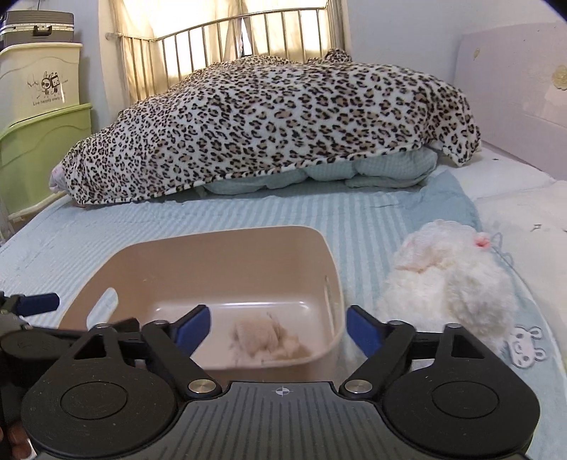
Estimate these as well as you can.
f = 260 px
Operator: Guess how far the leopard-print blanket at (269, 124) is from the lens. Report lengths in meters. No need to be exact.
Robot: 0.61 meters
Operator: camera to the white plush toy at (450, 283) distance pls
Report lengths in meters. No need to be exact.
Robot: 0.22 meters
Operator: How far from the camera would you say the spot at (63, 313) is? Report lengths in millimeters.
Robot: 220 millimeters
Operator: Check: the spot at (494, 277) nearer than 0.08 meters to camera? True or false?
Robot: False
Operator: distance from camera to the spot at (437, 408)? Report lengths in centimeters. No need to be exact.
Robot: 4 centimeters
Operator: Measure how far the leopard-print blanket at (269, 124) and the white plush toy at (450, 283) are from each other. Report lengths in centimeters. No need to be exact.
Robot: 56 centimeters
